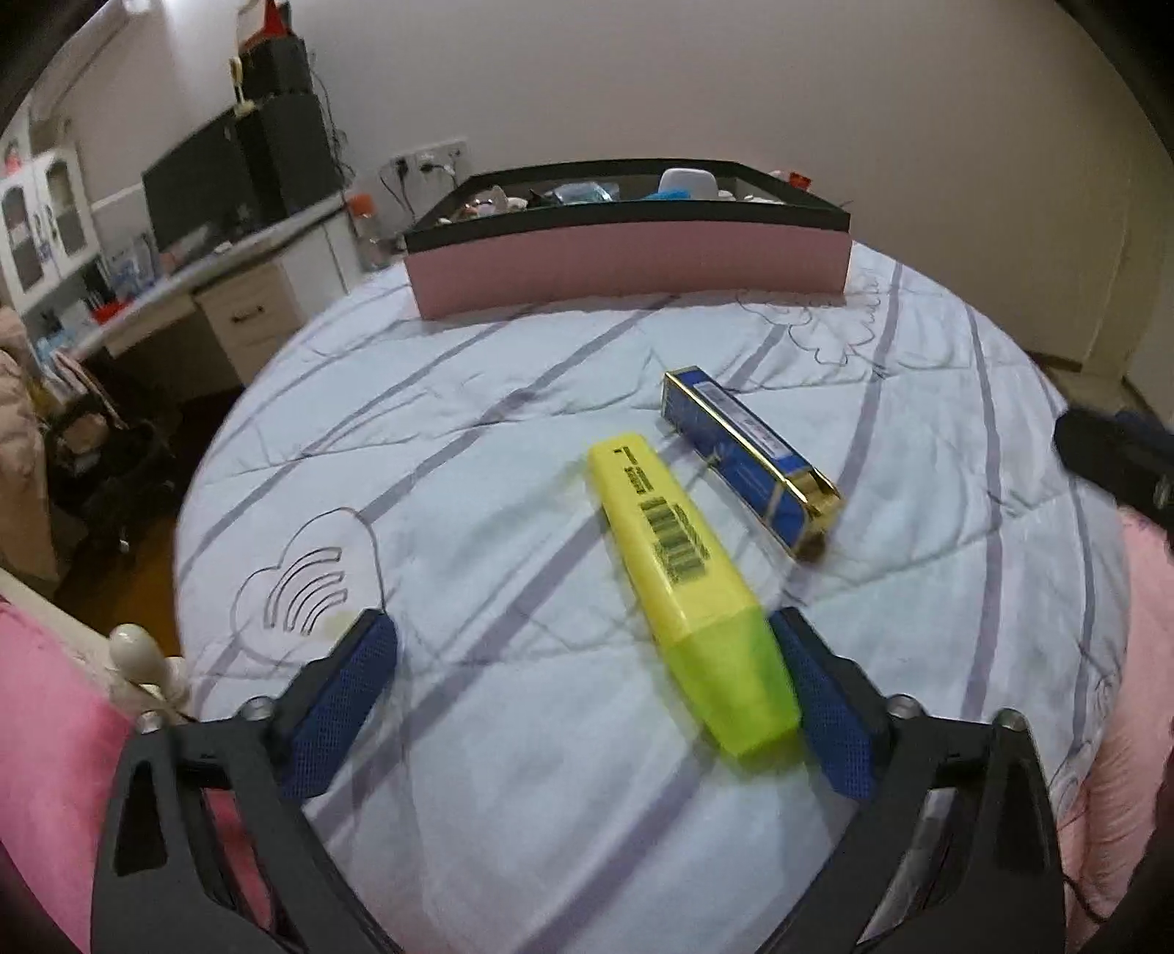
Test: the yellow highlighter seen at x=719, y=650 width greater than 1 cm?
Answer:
Yep.
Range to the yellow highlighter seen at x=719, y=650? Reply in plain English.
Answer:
The yellow highlighter seen at x=719, y=650 sits about 9.2 cm away.
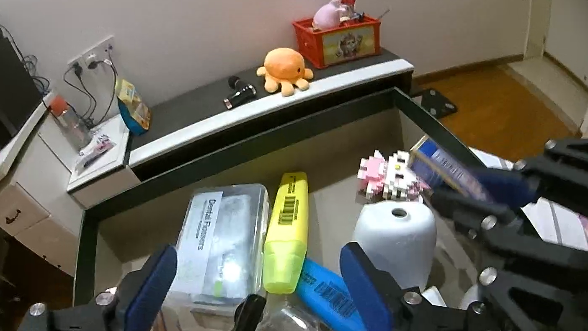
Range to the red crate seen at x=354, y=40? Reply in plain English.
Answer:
The red crate seen at x=354, y=40 sits about 87.7 cm away.
